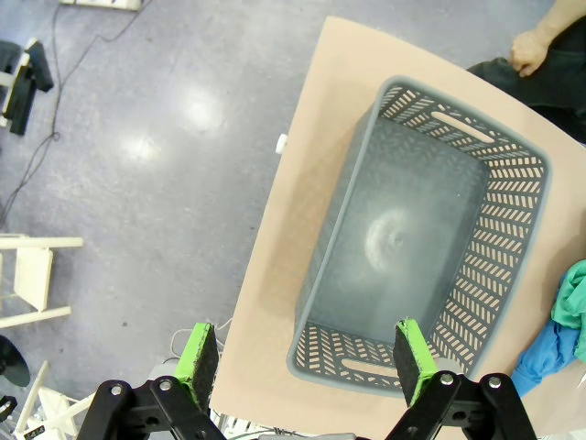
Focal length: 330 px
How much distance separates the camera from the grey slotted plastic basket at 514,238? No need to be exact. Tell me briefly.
The grey slotted plastic basket at 514,238 sits about 323mm away.
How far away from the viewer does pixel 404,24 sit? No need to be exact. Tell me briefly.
1195mm.
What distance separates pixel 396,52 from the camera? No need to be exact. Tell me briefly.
It's roughly 384mm from the lens.
